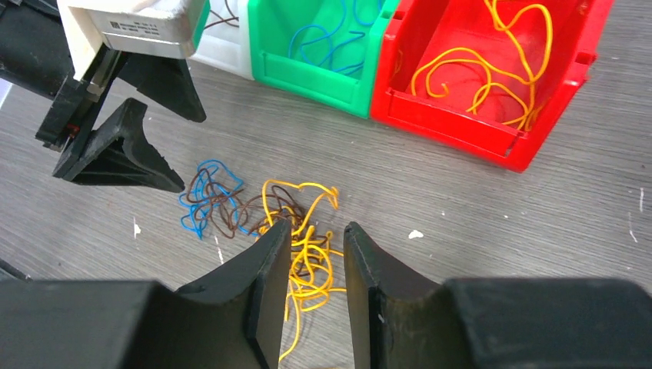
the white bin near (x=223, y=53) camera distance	316 millimeters.
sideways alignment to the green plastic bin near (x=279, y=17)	Left by 34 millimeters.
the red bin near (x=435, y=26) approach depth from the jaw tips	217 millimeters.
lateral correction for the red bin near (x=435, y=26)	Right.
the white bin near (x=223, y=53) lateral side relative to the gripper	Left.
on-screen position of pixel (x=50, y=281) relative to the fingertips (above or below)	Below.
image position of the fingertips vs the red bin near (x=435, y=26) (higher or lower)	Lower.
